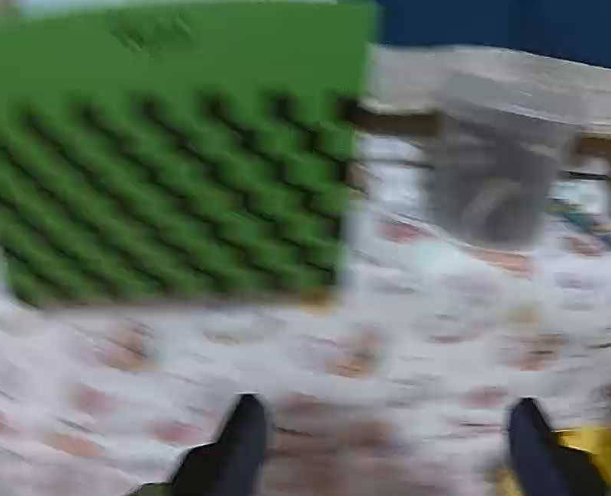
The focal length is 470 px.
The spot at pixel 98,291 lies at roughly 20.4 centimetres from the camera.
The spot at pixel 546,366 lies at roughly 29.8 centimetres from the camera.
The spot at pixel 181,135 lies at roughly 17.8 centimetres from the camera.
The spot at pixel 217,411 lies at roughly 27.0 centimetres from the camera.
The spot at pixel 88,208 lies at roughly 18.5 centimetres from the camera.
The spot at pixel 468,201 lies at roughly 26.9 centimetres from the camera.
